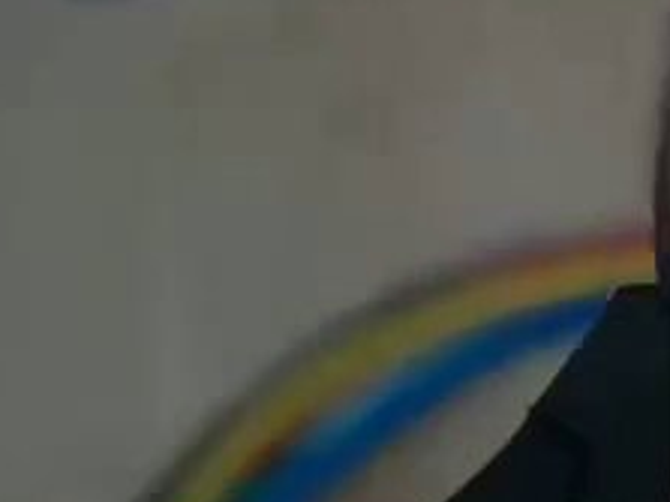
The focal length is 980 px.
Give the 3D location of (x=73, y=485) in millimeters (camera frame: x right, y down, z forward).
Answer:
(-43, 40, 187)

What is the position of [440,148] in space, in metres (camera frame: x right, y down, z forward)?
(0.020, -0.019, 0.185)

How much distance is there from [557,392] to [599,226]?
0.105 m

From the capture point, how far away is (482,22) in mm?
188

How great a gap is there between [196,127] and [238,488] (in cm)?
6.7

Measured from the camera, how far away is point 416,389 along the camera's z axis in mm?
172

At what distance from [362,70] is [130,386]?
71 millimetres

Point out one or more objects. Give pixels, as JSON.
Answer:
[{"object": "multicoloured cables", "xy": [500, 335]}]

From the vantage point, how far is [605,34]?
0.183m

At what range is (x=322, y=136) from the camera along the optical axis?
0.190m

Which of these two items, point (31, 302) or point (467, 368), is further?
point (31, 302)

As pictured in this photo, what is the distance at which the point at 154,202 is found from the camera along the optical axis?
194 mm

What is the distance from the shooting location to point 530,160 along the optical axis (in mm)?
181

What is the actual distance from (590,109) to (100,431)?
10.5 cm

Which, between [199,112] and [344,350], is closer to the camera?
[344,350]

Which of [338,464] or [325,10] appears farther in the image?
[325,10]

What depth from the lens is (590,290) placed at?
165mm

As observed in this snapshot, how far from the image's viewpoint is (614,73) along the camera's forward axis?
181mm
